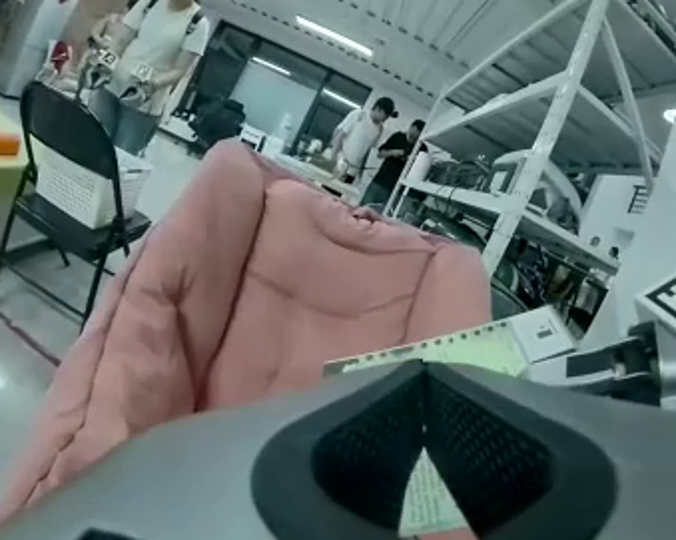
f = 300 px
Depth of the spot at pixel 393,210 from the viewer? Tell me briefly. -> The camera is separated from the spot at pixel 393,210 by 2.636 m.
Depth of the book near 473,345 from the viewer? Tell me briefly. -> The camera is separated from the book near 473,345 by 0.280 m.
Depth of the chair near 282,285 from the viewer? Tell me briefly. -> The camera is separated from the chair near 282,285 by 0.593 m.
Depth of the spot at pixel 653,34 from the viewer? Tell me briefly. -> The camera is separated from the spot at pixel 653,34 by 0.488 m.
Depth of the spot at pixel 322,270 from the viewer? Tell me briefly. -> The camera is separated from the spot at pixel 322,270 by 0.606 m.
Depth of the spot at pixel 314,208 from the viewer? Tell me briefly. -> The camera is separated from the spot at pixel 314,208 by 0.598 m.
